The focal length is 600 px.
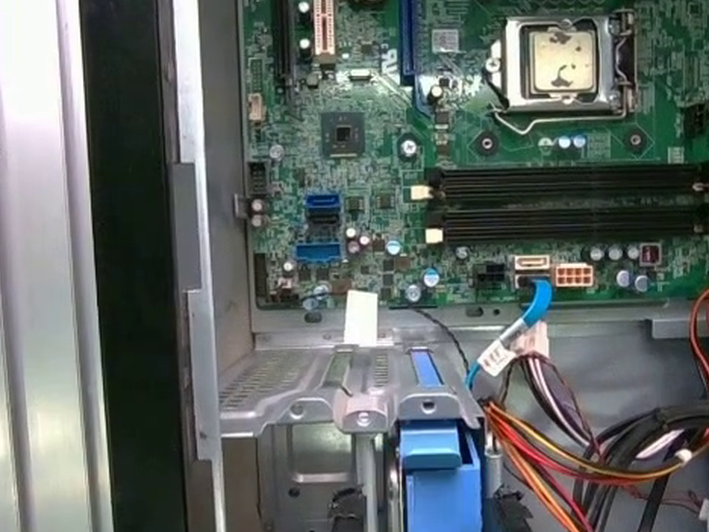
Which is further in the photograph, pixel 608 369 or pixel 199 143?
pixel 608 369

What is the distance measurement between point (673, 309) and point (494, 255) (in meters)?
0.101

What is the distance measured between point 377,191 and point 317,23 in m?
0.084

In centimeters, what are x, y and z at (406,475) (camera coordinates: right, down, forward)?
(1.5, 5.8, 16.4)

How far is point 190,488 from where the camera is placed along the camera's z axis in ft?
0.500

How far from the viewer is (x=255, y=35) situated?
0.986ft

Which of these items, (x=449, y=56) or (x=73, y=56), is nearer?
(x=449, y=56)

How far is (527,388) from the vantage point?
1.012 feet

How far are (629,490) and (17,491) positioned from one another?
33.3cm

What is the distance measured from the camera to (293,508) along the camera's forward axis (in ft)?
1.052

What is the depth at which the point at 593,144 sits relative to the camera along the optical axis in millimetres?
296

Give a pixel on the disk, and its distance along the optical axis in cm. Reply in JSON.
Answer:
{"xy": [440, 502], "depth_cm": 16.4}

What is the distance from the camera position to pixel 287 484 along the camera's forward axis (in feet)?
1.054

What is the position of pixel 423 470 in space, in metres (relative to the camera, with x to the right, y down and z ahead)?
(0.019, 0.057, 0.163)

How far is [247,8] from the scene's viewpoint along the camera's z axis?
0.300 m

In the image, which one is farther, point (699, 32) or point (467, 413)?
point (699, 32)

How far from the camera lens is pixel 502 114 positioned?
29.7 centimetres

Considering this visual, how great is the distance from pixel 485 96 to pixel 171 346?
21.1 cm
